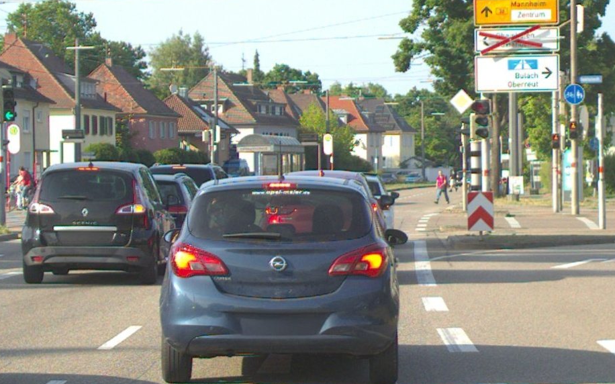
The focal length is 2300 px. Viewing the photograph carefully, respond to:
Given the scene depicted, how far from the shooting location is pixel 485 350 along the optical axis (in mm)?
19783

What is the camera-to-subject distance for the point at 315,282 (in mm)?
15668

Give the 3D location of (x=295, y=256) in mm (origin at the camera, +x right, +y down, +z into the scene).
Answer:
(-80, 435, 15630)

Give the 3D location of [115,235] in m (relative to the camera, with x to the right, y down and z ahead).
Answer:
(-2.52, 0.58, 30.18)

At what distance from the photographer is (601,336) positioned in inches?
853

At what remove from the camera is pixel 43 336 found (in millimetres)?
20901

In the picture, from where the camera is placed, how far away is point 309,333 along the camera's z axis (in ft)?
51.4

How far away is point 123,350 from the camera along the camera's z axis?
19.4m

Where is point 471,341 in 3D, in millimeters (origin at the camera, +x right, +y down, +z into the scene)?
(1486, 1344, 20854)

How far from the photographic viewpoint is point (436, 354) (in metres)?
19.4

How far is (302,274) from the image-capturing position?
15.6 m

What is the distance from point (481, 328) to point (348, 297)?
23.0 ft

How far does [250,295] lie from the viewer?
15.7m

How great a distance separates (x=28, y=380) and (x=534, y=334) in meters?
6.68
